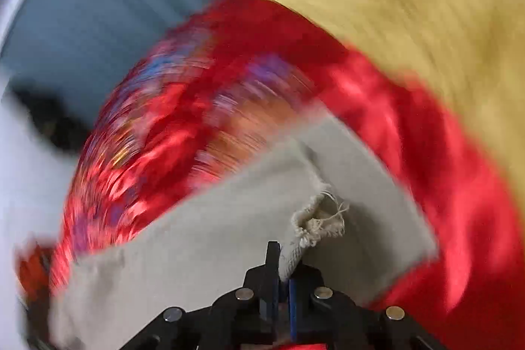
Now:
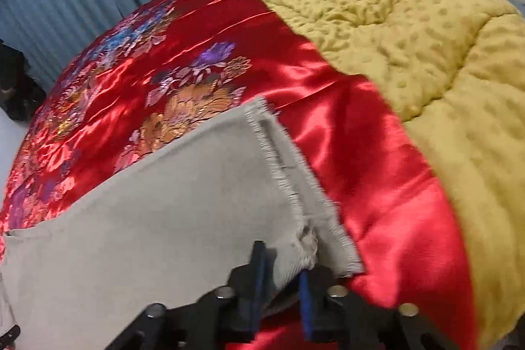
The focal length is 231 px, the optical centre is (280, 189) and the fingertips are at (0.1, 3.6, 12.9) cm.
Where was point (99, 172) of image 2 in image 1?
[170, 195]
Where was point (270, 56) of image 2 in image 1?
[322, 66]
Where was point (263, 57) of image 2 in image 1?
[316, 68]
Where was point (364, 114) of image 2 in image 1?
[423, 118]
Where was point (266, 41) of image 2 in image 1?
[314, 52]
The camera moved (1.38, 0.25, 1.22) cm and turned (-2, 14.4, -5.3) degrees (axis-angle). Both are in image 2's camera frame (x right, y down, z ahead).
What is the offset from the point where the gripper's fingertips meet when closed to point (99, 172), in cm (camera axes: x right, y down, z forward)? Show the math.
Match in image 1: (170, 195)
Lens distortion: too large to triangulate
Depth ≈ 22.6 cm
Right of the camera ≈ -23.1 cm
Down from the camera ≈ -2.2 cm
From the fingertips = (right, down, depth) - fingertips = (-23.1, -2.2, 22.6) - (0.1, 3.6, 12.9) = (-23.2, -5.8, 9.7) cm
Between the fingers? no
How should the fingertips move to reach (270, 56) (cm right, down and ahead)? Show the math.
Match in image 1: (322, 66)
Lens distortion: too large to triangulate
Depth ≈ 21.6 cm
Right of the camera ≈ -1.1 cm
Down from the camera ≈ -14.1 cm
From the fingertips = (right, down, depth) - fingertips = (-1.1, -14.1, 21.6) - (0.1, 3.6, 12.9) = (-1.2, -17.7, 8.7) cm
Between the fingers? no
